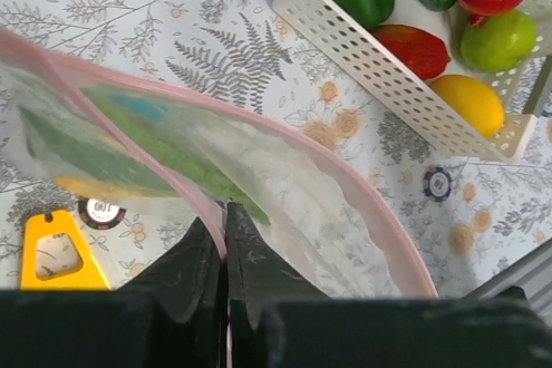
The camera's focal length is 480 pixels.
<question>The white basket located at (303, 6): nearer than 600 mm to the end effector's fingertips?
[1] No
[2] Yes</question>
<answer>[2] Yes</answer>
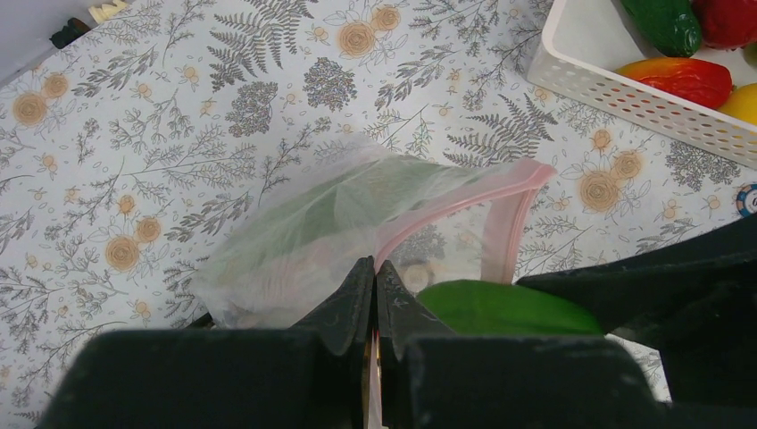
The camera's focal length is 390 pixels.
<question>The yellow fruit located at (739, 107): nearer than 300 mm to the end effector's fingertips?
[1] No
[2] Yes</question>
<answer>[1] No</answer>
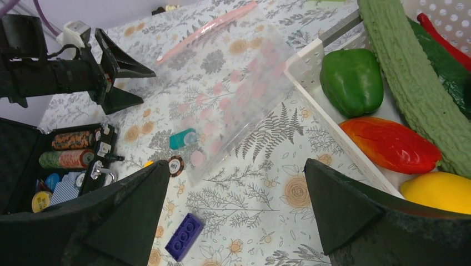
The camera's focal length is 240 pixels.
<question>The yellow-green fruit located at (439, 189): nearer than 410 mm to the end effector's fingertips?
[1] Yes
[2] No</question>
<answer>[1] Yes</answer>
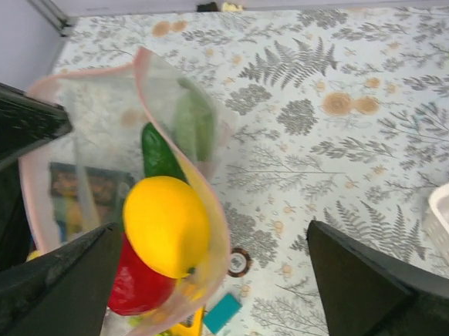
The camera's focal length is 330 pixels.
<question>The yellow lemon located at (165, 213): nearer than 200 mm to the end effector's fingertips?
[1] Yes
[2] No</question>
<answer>[1] Yes</answer>
